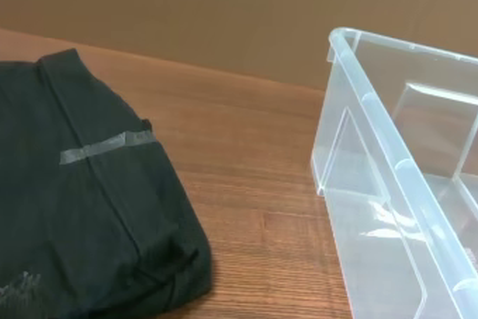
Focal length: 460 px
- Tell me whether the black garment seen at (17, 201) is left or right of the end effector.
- I'd say left.
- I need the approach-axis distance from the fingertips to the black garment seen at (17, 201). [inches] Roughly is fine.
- Looks like 6 inches.
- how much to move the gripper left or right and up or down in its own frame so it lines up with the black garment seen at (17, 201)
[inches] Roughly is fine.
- The gripper should go 6 inches left and 3 inches down.
